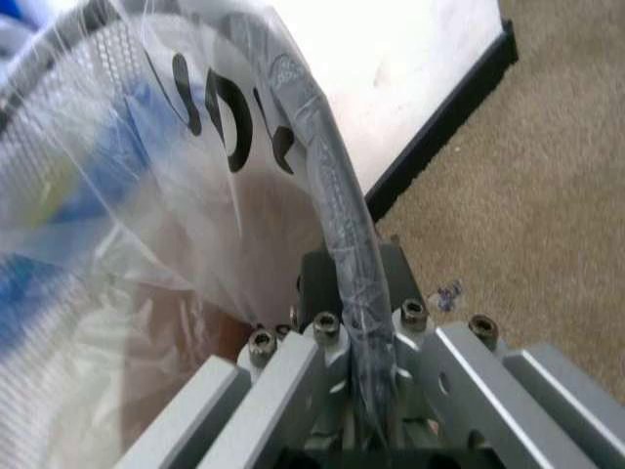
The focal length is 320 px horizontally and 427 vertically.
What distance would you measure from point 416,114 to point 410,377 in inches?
17.17

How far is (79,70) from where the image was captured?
0.131 m

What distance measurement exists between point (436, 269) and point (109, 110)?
407mm

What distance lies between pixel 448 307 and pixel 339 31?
29.2 centimetres

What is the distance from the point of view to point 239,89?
121mm

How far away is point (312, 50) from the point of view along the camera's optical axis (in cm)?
37.2

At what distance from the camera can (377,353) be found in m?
0.088

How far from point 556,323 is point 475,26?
309 millimetres

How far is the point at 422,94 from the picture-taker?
45.7 centimetres

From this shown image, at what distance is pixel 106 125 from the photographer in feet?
0.476

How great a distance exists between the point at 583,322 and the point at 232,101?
38.0 centimetres

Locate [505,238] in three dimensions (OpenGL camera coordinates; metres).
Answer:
(0.248, -0.002, -0.398)

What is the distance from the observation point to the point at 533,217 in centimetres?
38.6

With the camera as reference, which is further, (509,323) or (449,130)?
(449,130)

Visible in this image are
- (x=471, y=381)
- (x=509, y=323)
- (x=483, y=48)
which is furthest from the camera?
(x=483, y=48)

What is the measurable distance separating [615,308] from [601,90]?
8.63 inches

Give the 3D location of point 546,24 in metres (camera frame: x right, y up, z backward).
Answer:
(0.360, 0.242, -0.475)

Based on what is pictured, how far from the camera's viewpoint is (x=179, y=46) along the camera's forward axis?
11.7 centimetres

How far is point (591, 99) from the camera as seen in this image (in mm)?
396

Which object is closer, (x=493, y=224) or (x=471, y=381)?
(x=471, y=381)

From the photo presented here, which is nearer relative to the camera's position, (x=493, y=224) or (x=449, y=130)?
(x=493, y=224)

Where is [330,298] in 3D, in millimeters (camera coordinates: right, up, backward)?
(7, -15, -100)

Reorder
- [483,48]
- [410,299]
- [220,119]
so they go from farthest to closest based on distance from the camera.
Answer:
1. [483,48]
2. [220,119]
3. [410,299]
